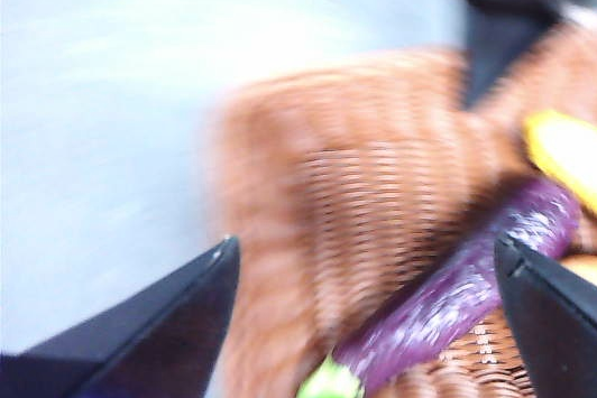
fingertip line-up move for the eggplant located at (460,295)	right by 43 millimeters, down by 75 millimeters
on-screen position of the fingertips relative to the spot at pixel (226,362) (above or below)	above
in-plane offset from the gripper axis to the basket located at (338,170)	left by 16 millimeters, down by 39 millimeters
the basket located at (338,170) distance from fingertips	152 millimeters
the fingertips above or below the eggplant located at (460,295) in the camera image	above
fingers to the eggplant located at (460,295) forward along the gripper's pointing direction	84 millimeters
